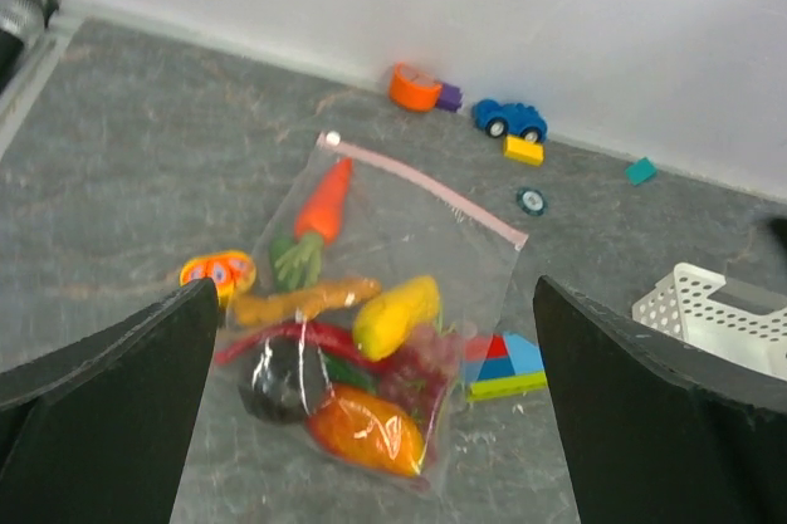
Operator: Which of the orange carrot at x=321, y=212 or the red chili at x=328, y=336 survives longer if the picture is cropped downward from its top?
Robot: the red chili
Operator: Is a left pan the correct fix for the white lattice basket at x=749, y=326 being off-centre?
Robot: no
